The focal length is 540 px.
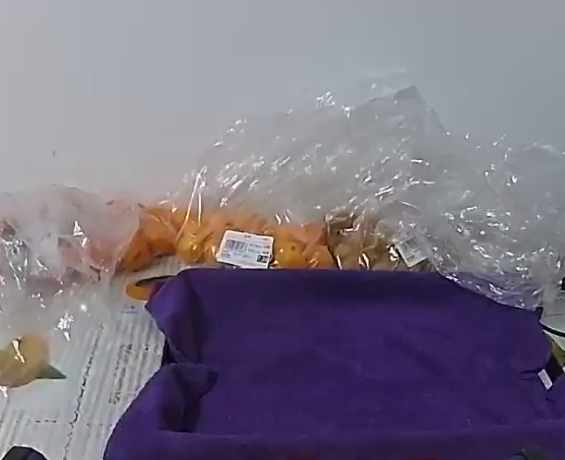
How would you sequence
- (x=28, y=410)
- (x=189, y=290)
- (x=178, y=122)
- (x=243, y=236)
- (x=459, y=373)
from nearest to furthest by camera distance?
(x=28, y=410) → (x=459, y=373) → (x=189, y=290) → (x=243, y=236) → (x=178, y=122)

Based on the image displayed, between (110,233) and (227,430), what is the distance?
0.848 ft

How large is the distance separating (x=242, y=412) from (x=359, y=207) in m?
0.284

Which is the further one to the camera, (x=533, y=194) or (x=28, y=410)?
(x=533, y=194)

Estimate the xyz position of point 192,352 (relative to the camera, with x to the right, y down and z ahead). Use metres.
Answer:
(-0.075, 0.101, 0.435)

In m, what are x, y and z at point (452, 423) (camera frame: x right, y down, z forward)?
(0.134, 0.148, 0.386)

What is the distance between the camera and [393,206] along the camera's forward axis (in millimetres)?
570

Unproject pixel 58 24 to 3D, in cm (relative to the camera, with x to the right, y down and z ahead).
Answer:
(-25.5, -24.4, 55.5)

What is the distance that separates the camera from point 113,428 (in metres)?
0.375

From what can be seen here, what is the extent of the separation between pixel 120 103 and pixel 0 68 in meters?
0.162

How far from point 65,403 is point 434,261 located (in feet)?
1.228

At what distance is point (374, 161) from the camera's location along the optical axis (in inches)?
23.40

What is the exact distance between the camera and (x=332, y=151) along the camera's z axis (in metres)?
0.603

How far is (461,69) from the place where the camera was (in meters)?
0.619

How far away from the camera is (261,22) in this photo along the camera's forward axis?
0.579 meters

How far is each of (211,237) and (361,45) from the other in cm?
28.1

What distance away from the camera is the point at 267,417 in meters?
0.390

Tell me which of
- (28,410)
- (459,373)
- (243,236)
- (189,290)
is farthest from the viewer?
(243,236)

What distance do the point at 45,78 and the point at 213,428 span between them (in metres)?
0.453

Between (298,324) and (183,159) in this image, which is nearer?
(298,324)

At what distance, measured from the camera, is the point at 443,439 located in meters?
0.337

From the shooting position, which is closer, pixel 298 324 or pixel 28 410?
pixel 28 410

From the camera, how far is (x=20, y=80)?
57.8 cm
